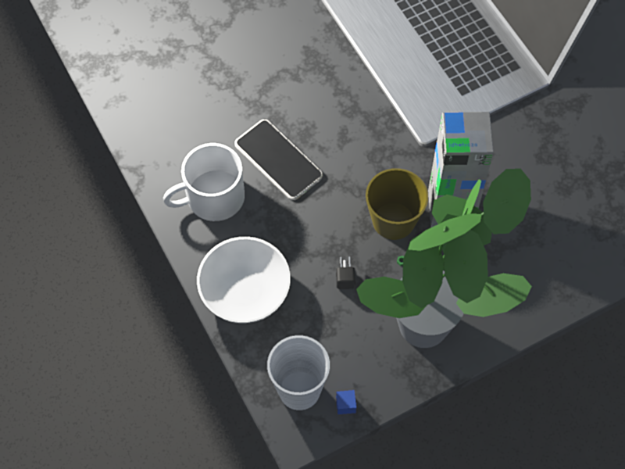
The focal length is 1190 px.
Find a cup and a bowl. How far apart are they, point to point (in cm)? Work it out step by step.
Cup: pixel (298, 370), depth ~ 169.9 cm
Bowl: pixel (243, 280), depth ~ 176.4 cm
Gap in the image plane ~ 15.2 cm
Depth gap = 176.4 - 169.9 = 6.5 cm
Distance = sqrt(gap in the image plane**2 + depth gap**2) = sqrt(15.2**2 + 6.5**2) = 16.5 cm
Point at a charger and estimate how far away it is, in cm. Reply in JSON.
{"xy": [345, 276], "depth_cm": 173.8}
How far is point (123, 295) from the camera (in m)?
2.505
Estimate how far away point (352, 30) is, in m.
1.950
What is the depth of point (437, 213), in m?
1.614
